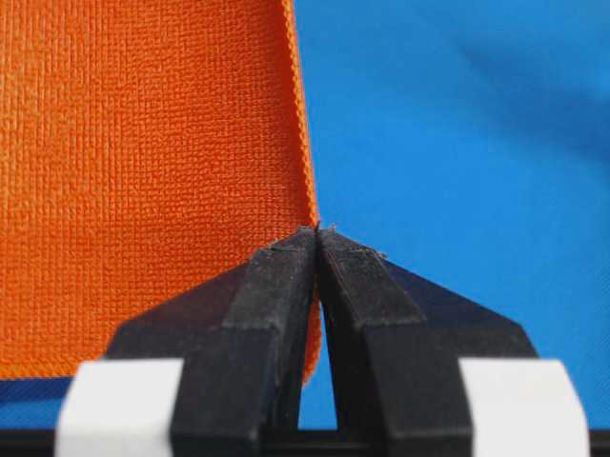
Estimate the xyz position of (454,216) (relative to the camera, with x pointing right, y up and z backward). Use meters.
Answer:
(0.061, 0.003, -0.231)

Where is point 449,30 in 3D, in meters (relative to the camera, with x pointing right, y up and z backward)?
(0.062, 0.077, -0.241)

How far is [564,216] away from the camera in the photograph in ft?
0.809

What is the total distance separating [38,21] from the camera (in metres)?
0.188

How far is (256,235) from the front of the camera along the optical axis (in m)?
0.178

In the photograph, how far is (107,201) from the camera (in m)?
0.180

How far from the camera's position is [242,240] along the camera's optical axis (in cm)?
17.8

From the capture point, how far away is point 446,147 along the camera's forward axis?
234mm

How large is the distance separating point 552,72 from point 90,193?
192mm

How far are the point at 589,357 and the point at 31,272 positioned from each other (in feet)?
0.688

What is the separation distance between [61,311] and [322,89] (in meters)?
0.117

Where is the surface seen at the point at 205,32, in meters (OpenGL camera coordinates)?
(-0.028, 0.060, -0.190)

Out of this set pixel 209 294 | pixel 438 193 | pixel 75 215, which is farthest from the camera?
pixel 438 193

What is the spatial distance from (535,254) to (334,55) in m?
0.111

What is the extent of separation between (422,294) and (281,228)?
0.087 m

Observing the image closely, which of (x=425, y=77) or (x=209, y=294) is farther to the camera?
(x=425, y=77)

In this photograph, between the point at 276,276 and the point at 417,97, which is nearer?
the point at 276,276

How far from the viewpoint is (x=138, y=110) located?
18.6cm

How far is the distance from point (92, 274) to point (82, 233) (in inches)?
0.50

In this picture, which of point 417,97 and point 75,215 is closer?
point 75,215

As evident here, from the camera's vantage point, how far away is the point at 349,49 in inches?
8.91

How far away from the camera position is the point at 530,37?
25.2 cm

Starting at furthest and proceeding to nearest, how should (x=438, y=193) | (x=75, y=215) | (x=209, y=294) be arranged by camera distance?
1. (x=438, y=193)
2. (x=75, y=215)
3. (x=209, y=294)
